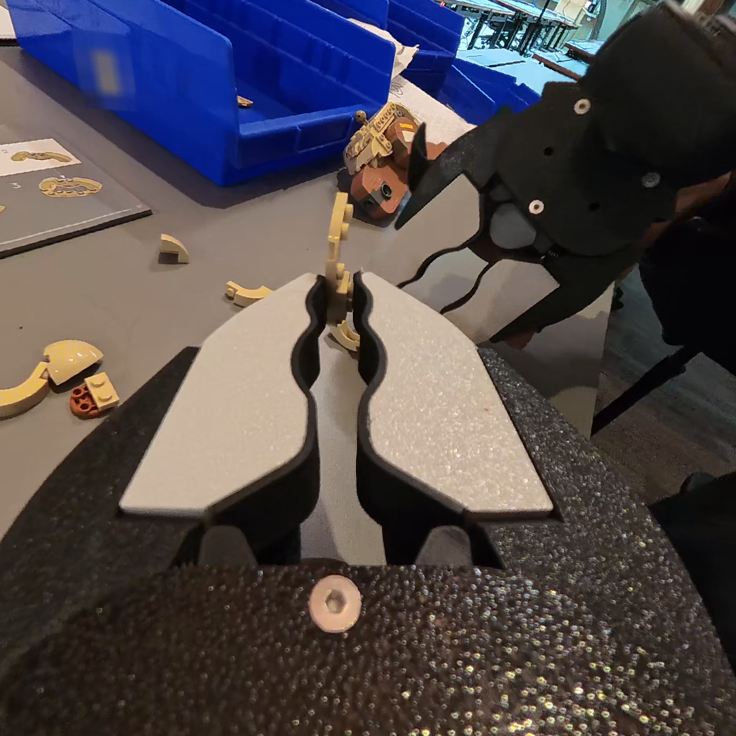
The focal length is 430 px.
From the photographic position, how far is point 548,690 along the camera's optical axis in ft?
0.16

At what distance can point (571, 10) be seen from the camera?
434.5 cm

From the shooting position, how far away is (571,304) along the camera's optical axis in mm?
196

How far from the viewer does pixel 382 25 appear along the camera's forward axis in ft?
1.63

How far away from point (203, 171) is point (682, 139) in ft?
0.97

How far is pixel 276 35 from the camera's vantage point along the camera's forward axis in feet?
1.31

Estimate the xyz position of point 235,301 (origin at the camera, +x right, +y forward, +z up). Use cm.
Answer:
(-7.7, 23.3, 4.0)

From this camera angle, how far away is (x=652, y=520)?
68mm

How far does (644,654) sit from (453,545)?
0.074 feet

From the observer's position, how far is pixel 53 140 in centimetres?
26.6

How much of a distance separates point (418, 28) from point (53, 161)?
2.176 ft

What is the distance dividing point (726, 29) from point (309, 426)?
5.11 inches

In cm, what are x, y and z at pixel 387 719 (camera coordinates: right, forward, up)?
(0.1, 4.6, -3.3)

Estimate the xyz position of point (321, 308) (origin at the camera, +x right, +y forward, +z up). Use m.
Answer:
(-0.014, 0.122, 0.019)

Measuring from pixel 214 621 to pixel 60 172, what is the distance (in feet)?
1.02

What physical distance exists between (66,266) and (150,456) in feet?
0.65

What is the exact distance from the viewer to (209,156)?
0.28 metres

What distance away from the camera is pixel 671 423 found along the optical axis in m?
1.69
